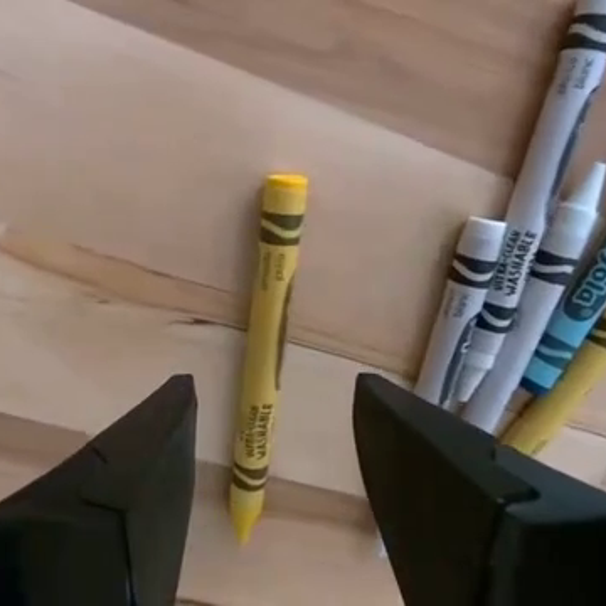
### gripper pushed 2.9 centimeters where it points... still short of the yellow crayon?
No

